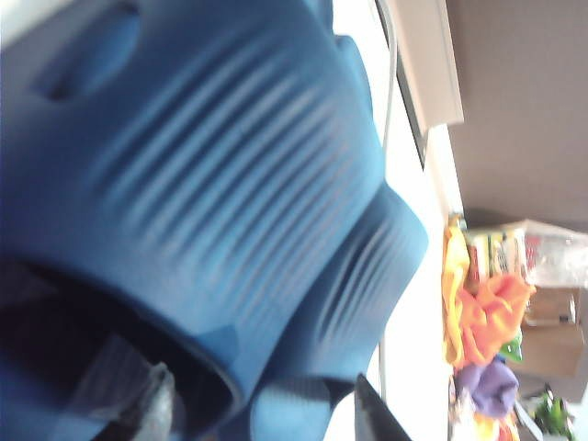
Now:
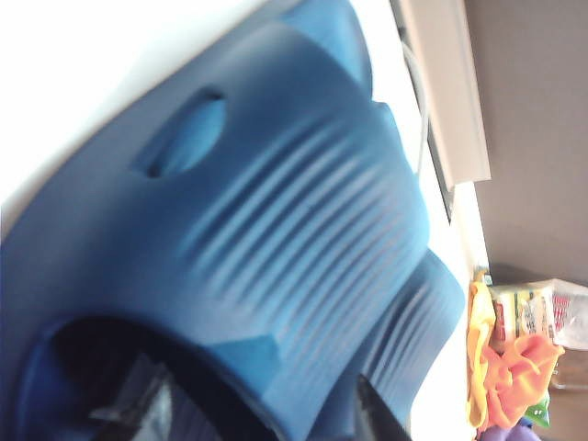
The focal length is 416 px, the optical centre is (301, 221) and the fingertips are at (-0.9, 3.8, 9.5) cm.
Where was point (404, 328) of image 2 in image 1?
[364, 268]
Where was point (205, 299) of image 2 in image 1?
[122, 237]
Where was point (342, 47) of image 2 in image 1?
out of view
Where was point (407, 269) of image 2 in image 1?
[361, 202]
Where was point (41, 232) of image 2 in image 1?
out of view
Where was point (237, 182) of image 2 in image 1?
[155, 103]
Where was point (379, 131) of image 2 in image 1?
[320, 49]
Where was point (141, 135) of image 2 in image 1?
[44, 54]
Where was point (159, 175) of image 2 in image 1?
[63, 98]
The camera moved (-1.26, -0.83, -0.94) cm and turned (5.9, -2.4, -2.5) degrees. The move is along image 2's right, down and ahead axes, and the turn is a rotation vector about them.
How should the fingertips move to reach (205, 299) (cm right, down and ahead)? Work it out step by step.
Match in image 1: (122, 237)
Lens distortion: small
Corrected for the turn = (122, 237) rotated by (-5.9, 2.4, 2.5) degrees = (139, 272)
Parallax in x = 139 − 205 = -66 px
Pixels from centre = 139 − 301 = -162 px
Depth = (focal length × move right − pixels from centre × move ahead) / parallax = (416 × (-1.26) − (-162) × (-0.94)) / (-66) = (-524.16 − 152.28) / (-66) = -676.44 / (-66) = 10.2 cm
Right of the camera = (x − centre x) × depth / focal length = (205 − 301) × 10.2 / 416 = -2.4 cm
Down from the camera = (y − centre y) × depth / focal length = (299 − 221) × 10.2 / 416 = 1.9 cm
From the fingertips = (right, down, depth) − fingertips = (-2.4, 1.9, 10.2) − (-0.9, 3.8, 9.5) = (-1.5, -1.9, 0.7) cm
Between the fingers? no
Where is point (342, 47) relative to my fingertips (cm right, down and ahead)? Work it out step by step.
Match in image 1: out of view, so can't triangulate
Estimated depth ≈ 22.7 cm
Right of the camera = (x − centre x) × depth / focal length = (342 − 301) × 22.7 / 416 = 2.2 cm
Down from the camera = (y − centre y) × depth / focal length = (47 − 221) × 22.7 / 416 = -9.5 cm
From the fingertips = (right, down, depth) − fingertips = (2.2, -9.5, 22.7) − (-0.9, 3.8, 9.5) = (3.1, -13.3, 13.2) cm
Between the fingers? no
